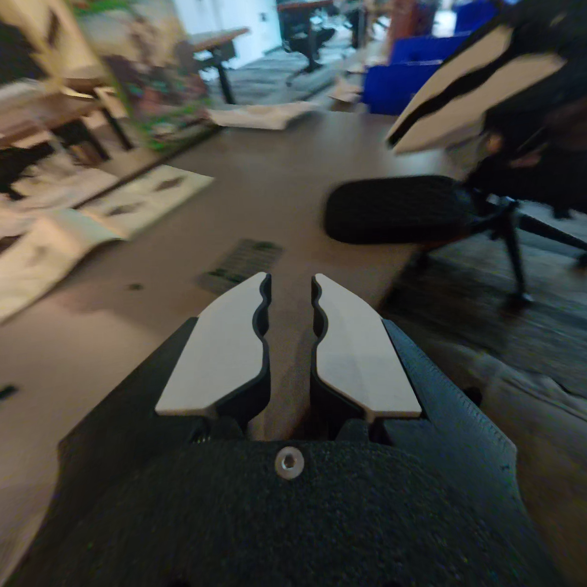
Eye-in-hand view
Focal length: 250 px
> Can you tell me which is farther away, the spot at pixel (76, 95) or the baseplate @ (244, 265)? Tell me briefly.
My answer is the spot at pixel (76, 95).
> Less than 20 cm between the lens and the black chair seat @ (397, 209)? True or false?
False
> Which has more distance from the camera: the spot at pixel (507, 584) or the spot at pixel (308, 114)? Tell me briefly.
The spot at pixel (308, 114) is farther.
> Range to the spot at pixel (549, 245)? Tell me briefly.
The depth is 114.3 cm.
> Estimate the camera's range to the spot at pixel (426, 55). Tell me briefly.
That's 66.3 cm.
